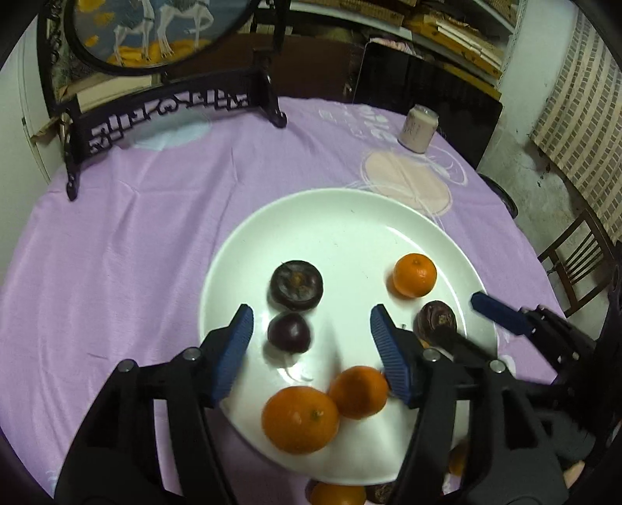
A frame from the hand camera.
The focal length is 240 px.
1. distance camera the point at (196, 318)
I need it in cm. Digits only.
16.3
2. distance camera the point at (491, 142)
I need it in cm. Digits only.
115.1
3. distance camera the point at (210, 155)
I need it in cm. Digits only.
30.0
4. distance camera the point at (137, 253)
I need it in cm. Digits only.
18.5
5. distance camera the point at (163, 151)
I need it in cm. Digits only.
29.5
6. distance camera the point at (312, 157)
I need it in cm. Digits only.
33.4
